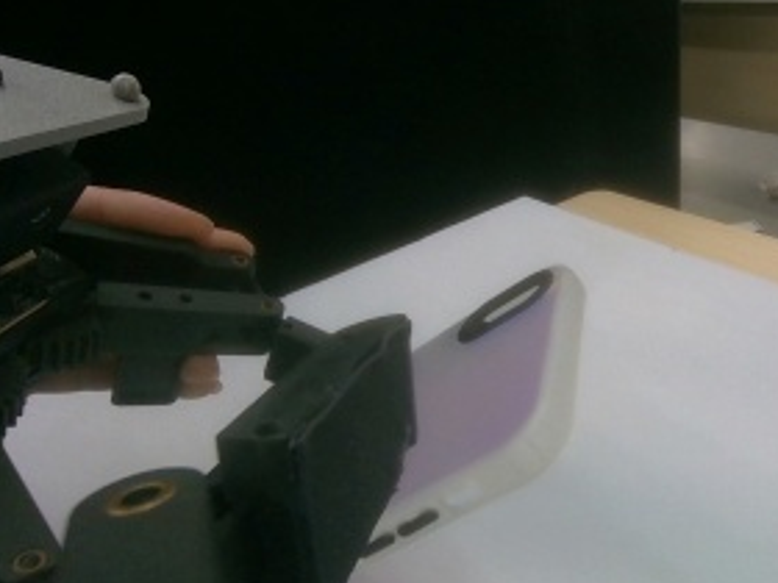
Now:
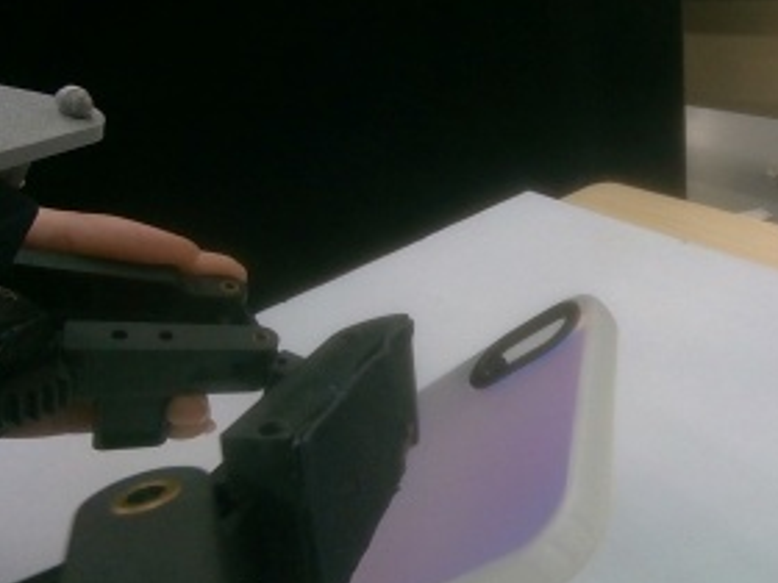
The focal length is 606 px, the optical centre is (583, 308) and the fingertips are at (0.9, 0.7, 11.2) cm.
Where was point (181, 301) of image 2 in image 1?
[198, 270]
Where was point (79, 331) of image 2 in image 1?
[110, 291]
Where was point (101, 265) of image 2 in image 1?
[128, 235]
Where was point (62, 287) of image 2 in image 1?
[96, 252]
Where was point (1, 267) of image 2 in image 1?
[48, 232]
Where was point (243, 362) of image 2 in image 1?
[251, 326]
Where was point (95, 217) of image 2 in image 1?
[124, 193]
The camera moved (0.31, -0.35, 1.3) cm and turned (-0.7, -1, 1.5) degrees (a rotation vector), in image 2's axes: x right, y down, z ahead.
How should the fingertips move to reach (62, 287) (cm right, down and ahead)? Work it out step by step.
Same point in image 1: (96, 252)
Lens distortion: small
Corrected for the turn = (96, 252) rotated by (0.7, 1, -1.5) degrees = (111, 258)
Shift in x = 111 - 62 = 49 px
Pixels from centre = 111 - 583 = -472 px
Depth = (focal length * move right - pixels from centre * move ahead) / shift = (606 * 0.31 - (-472) * 1.3) / 49 = (187.86 - (-613.6)) / 49 = 801.46 / 49 = 16.4 cm
Right of the camera: about -14.3 cm
Down from the camera: about -0.6 cm
From the fingertips = (right, down, depth) - fingertips = (-14.3, -0.6, 16.4) - (0.9, 0.7, 11.2) = (-15.2, -1.3, 5.2) cm
Between the fingers? no
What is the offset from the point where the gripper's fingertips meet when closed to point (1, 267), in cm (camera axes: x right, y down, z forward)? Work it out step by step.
Same point in image 1: (48, 232)
Lens distortion: small
Corrected for the turn = (48, 232) rotated by (0.7, 1, -1.5) degrees = (64, 239)
Shift in x = 64 - 1 = 63 px
Pixels from centre = 64 - 583 = -519 px
Depth = (focal length * move right - pixels from centre * move ahead) / shift = (606 * 0.31 - (-519) * 1.3) / 63 = (187.86 - (-674.7)) / 63 = 862.56 / 63 = 13.7 cm
Right of the camera = (x - centre x) * depth / focal length = (1 - 583) * 13.7 / 606 = -13.2 cm
Down from the camera = (y - centre y) * depth / focal length = (267 - 308) * 13.7 / 606 = -0.9 cm
From the fingertips = (right, down, depth) - fingertips = (-13.2, -0.9, 13.7) - (0.9, 0.7, 11.2) = (-14.1, -1.6, 2.5) cm
Between the fingers? no
